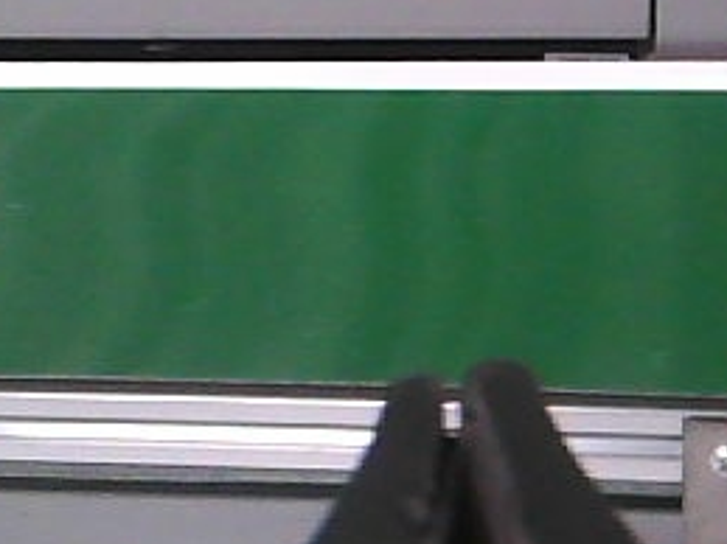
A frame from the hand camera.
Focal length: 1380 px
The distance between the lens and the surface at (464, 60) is 63.4 cm.
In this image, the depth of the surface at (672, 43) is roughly 61.1 cm.
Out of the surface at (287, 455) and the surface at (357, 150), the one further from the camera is the surface at (357, 150).
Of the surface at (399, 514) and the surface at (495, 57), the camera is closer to the surface at (399, 514).
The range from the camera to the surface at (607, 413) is 30.5 cm.
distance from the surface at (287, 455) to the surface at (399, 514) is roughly 23.6 cm
